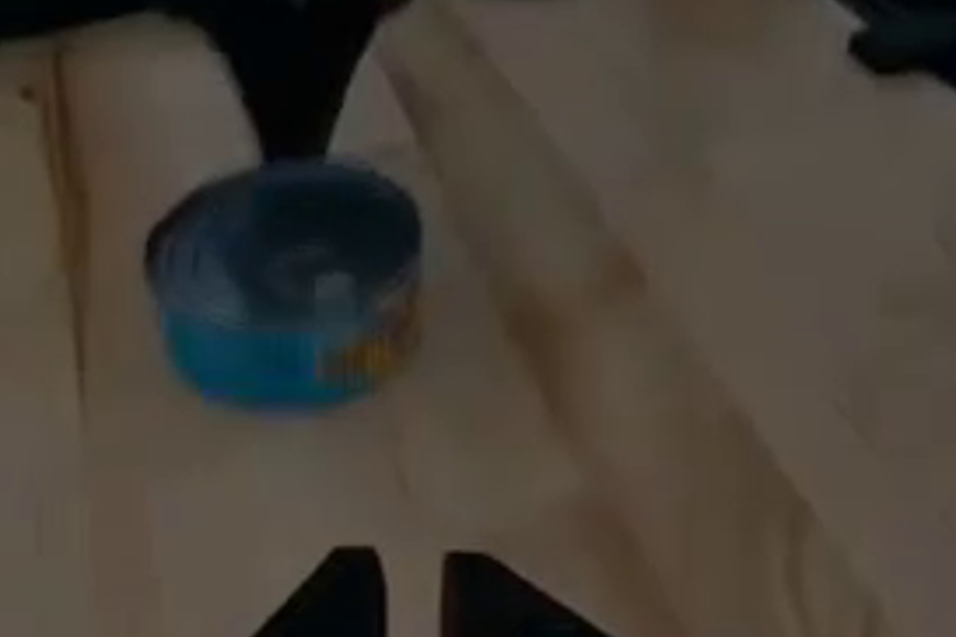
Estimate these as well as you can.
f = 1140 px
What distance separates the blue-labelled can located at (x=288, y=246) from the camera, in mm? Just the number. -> 340
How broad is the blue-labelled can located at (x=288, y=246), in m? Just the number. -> 0.078
